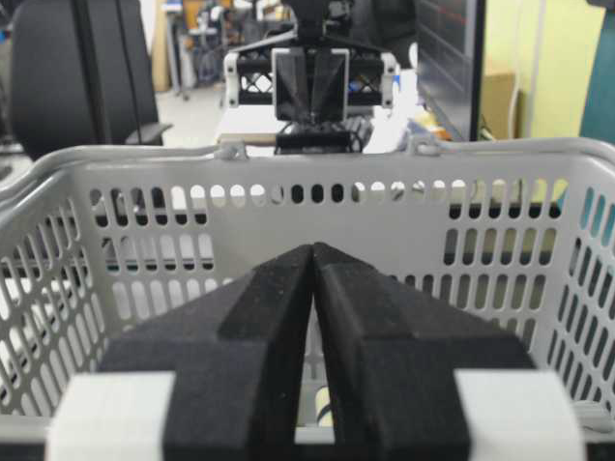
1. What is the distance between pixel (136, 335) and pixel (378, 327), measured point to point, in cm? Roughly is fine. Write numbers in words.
Three centimetres
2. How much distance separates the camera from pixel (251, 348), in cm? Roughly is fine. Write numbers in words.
Eight centimetres
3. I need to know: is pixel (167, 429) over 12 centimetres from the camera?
No
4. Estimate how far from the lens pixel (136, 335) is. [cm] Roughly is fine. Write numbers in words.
Nine centimetres
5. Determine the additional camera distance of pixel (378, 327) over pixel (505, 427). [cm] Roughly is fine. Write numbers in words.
Two centimetres
